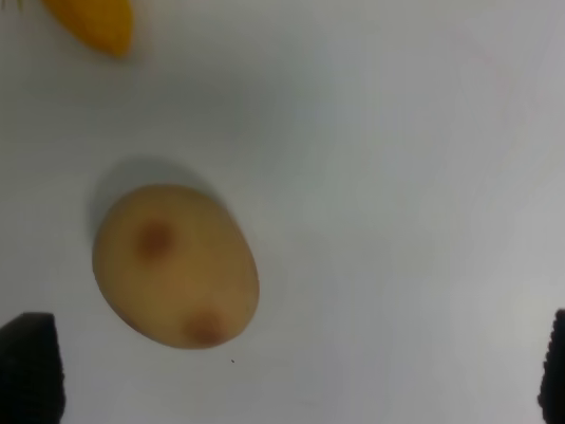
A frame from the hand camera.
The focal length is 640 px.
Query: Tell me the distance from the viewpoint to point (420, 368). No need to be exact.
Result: 307 millimeters
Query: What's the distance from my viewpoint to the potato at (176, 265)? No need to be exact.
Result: 250 millimeters
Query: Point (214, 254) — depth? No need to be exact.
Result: 260 millimeters
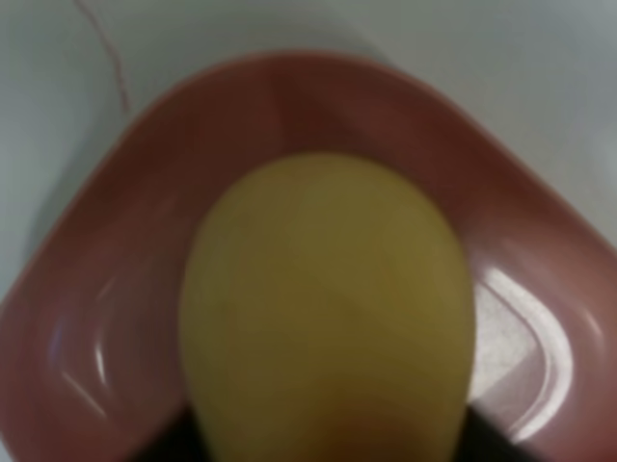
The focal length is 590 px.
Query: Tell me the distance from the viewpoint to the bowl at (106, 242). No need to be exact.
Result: 136 millimeters
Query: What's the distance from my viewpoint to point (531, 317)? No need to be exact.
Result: 137 millimeters
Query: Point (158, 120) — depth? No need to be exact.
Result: 126 millimeters
